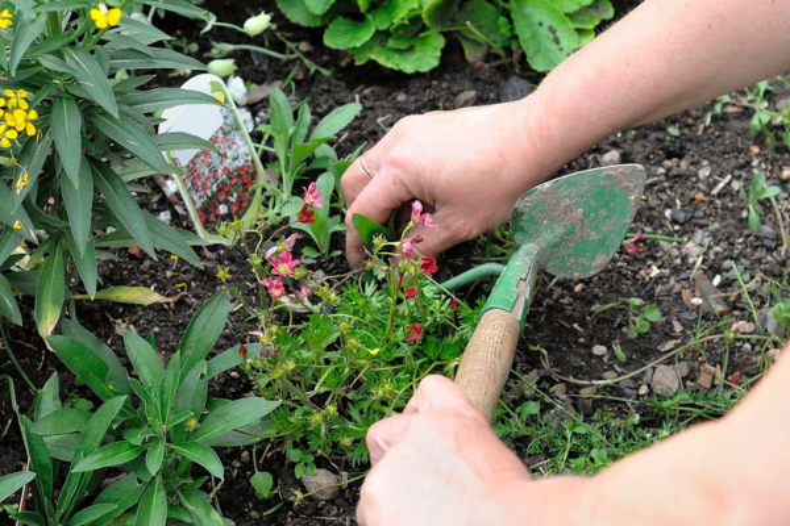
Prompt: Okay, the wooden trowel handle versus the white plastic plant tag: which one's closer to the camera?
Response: The wooden trowel handle

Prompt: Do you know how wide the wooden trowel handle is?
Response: 2.4 centimeters

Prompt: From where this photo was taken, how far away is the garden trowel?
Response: 60.4 centimeters

